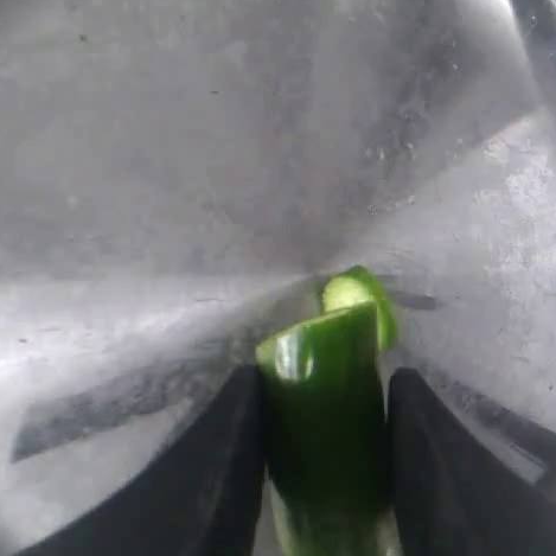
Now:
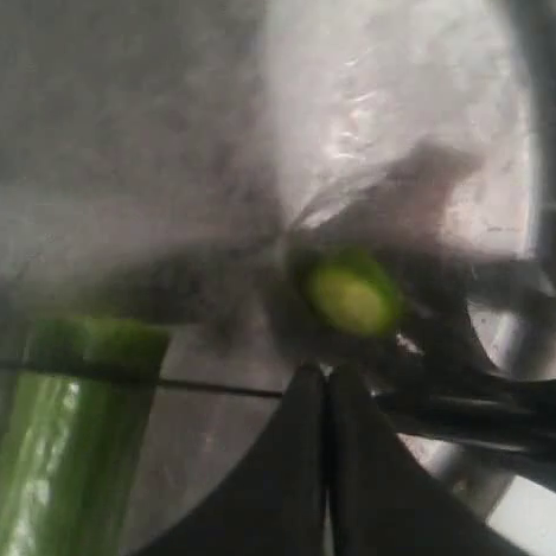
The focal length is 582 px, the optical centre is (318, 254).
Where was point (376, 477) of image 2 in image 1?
on the gripper
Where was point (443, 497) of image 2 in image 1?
on the gripper
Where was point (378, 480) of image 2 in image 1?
on the gripper
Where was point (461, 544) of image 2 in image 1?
on the gripper
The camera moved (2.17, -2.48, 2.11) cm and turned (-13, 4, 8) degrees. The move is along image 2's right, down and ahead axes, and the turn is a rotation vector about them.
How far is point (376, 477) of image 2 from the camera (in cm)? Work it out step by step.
In image 1: it moves with the camera, so can't triangulate
Depth ≈ 7.8 cm
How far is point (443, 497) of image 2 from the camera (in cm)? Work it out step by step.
In image 1: it moves with the camera, so can't triangulate
Depth ≈ 7.3 cm
